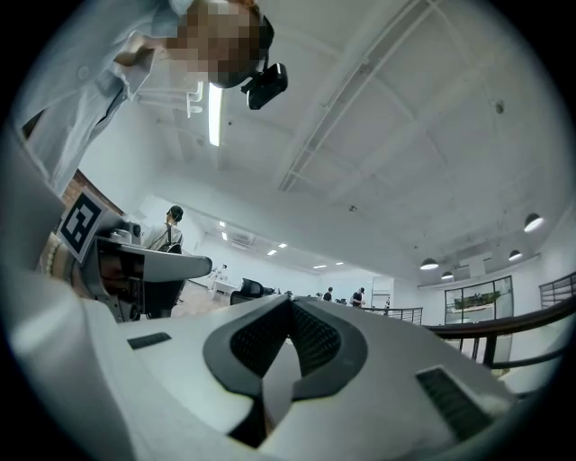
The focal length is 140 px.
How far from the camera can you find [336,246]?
3.548 meters

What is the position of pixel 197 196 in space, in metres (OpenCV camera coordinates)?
(-2.049, -0.716, 2.717)

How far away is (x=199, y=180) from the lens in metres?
2.799

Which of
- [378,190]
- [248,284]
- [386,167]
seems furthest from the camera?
[378,190]

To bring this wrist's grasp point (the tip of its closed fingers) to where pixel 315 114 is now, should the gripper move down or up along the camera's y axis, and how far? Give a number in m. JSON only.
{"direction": "up", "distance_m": 1.732}

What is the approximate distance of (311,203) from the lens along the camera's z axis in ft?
11.772

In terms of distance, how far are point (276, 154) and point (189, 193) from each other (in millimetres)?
2143

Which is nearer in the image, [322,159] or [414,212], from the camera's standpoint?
[322,159]

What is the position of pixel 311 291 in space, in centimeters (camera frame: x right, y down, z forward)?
(117.5, 314.4, 641.9)

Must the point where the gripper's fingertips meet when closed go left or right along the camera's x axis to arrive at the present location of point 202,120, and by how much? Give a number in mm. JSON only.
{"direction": "left", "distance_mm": 1626}

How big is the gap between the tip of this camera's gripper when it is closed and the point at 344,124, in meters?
2.690

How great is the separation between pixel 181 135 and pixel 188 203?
1.526 m

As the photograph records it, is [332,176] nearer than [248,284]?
No

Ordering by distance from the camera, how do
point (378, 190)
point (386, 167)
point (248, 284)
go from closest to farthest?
point (248, 284) → point (386, 167) → point (378, 190)

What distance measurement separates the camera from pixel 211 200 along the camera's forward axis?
2.804m

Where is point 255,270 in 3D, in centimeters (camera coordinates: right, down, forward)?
(-150.7, 191.8, 596.5)

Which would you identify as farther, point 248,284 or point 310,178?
point 310,178

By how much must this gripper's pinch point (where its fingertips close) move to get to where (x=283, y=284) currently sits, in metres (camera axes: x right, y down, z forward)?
(-0.199, 2.571, 6.055)

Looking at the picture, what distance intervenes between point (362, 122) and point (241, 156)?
249.2cm

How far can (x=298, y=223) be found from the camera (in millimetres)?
3350

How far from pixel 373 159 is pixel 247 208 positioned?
9.391 feet

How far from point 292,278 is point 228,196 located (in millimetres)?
4907

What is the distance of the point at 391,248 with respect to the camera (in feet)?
13.907

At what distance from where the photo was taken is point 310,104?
5.248 feet

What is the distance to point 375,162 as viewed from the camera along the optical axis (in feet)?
7.562

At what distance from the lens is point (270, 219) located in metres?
3.145

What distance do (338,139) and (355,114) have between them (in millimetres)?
532
